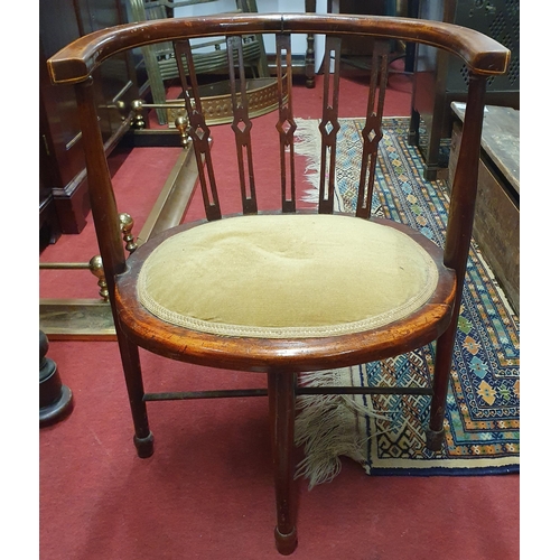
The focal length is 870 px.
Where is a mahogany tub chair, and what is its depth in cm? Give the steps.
Pixel: (290, 246)
Opposite edges: (272, 14), (295, 547)
Span in pixels = sqrt((295 - 272)**2 + (547 - 14)**2) = 533 px
True span ~ 69.7 cm
Depth = focal length * true span / span in pixels = 870 * 69.7 / 533 = 113.8 cm
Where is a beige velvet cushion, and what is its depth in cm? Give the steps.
Pixel: (286, 277)
Opposite edges: (140, 279), (436, 272)
Span in pixels = sqrt((436 - 140)**2 + (279 - 272)**2) = 296 px
True span ~ 38.0 cm
Depth = focal length * true span / span in pixels = 870 * 38.0 / 296 = 111.7 cm
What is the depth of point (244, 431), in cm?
148.9
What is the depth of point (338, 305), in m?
1.08
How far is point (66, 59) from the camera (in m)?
1.05
